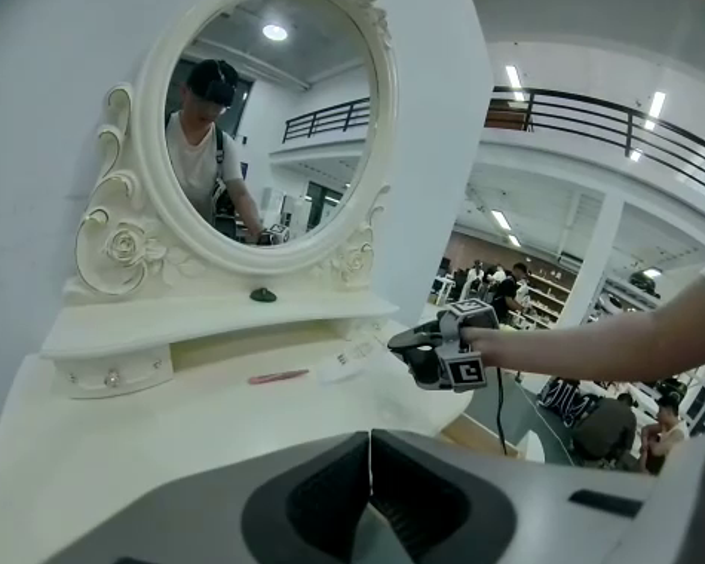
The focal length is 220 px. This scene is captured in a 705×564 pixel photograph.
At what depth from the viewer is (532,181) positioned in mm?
2561

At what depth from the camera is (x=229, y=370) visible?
0.346m

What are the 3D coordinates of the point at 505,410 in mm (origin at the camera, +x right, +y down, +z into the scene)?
(1411, 1139, 1577)

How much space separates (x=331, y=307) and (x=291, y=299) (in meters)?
0.092

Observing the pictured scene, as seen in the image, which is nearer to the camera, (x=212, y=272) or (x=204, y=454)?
(x=204, y=454)

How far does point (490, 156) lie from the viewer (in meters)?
2.563

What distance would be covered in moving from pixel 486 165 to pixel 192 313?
359.3cm

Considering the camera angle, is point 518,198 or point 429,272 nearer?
point 429,272

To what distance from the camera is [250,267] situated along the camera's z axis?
0.430m

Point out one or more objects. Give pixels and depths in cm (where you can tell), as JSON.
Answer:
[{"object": "pink stick", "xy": [279, 377], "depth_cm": 36.5}, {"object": "packet", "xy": [348, 365]}, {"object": "oval mirror", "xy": [267, 116]}]

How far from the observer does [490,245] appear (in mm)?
4657

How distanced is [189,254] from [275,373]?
25.9 centimetres

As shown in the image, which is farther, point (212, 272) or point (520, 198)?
point (520, 198)

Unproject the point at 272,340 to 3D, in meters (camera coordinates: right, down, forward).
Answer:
(-0.179, 0.126, 0.472)

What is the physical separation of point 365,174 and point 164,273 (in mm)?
501

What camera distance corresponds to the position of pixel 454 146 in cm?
82.3

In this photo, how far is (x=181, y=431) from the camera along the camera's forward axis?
209 millimetres

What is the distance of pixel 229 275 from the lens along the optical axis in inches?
16.16
